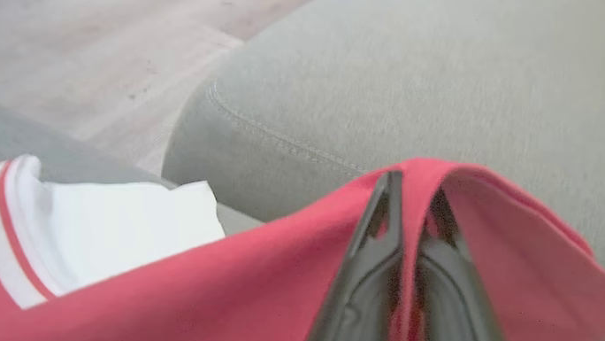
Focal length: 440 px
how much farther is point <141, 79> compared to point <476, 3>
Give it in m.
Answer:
That's about 0.359 m.
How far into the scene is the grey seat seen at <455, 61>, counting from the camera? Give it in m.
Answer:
Estimated at 0.472 m.
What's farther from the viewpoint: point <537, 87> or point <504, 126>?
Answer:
The more distant is point <537, 87>.
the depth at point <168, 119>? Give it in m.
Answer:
Close to 0.898 m.
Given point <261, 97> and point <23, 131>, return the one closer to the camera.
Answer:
Pretty sure it's point <23, 131>.
